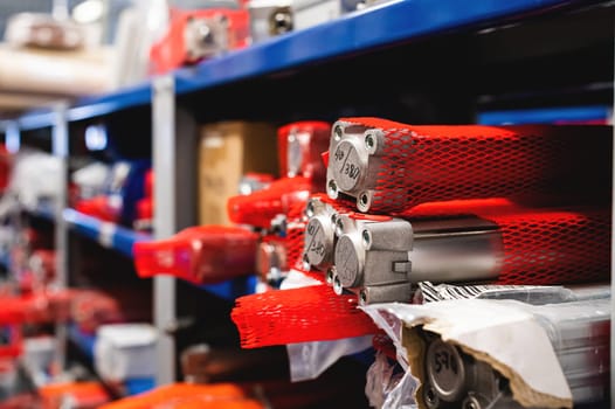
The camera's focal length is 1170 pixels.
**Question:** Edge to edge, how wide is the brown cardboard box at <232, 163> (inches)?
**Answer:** 5.5 in

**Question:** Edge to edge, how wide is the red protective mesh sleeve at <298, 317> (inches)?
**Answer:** 2.4 in

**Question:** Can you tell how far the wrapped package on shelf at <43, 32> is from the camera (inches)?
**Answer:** 123.2 in

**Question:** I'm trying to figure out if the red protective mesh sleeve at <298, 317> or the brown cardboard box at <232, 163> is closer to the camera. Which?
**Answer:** The red protective mesh sleeve

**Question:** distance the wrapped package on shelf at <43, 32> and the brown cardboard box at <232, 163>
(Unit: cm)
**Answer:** 136.2 cm

